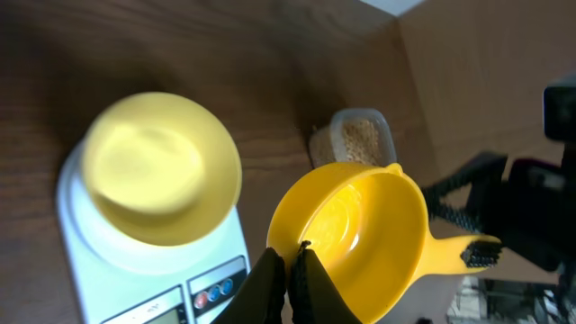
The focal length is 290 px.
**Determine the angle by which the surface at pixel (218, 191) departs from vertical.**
17°

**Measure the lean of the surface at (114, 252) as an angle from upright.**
67°

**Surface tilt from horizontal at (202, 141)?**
74°

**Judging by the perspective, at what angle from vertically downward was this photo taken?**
46°

